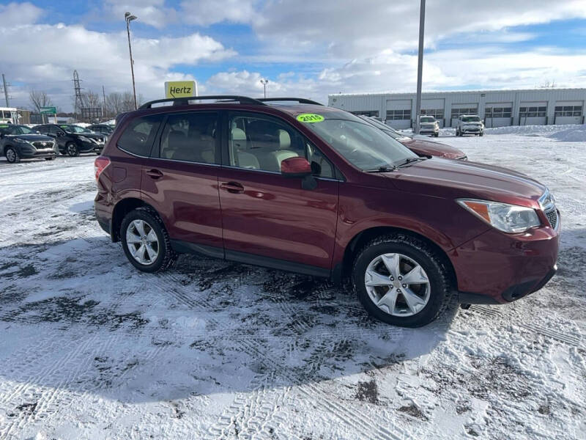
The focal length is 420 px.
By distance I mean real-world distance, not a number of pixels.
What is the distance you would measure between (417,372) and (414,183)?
1.38 m

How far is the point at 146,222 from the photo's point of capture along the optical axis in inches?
183

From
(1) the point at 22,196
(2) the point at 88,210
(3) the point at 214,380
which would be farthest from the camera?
(1) the point at 22,196

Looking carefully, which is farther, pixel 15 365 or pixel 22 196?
pixel 22 196

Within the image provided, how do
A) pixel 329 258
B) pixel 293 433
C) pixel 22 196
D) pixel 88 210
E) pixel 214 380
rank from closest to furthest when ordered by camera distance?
pixel 293 433
pixel 214 380
pixel 329 258
pixel 88 210
pixel 22 196

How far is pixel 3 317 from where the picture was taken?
3.78 metres

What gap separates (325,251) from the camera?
361 cm

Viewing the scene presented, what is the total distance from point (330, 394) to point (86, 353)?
1.85 m

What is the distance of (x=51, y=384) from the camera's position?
2822mm

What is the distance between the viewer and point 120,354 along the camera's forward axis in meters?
3.15

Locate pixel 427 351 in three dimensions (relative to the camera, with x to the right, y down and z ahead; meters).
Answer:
(1.00, 0.97, 3.13)

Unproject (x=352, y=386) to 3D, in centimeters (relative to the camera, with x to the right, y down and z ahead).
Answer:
(39, 109, 279)

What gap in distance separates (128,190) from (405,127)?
2380 inches

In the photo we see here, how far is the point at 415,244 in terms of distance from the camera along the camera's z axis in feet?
10.6

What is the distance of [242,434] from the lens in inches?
93.7

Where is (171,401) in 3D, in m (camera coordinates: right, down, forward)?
(-0.76, 1.14, 2.65)

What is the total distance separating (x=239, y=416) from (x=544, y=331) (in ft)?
8.13

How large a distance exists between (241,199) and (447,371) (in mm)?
2227

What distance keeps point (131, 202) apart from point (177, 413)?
2908 mm

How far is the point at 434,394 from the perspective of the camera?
2678 millimetres

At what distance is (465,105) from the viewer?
61.2m

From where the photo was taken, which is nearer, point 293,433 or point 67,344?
point 293,433

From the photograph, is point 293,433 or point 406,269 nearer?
point 293,433
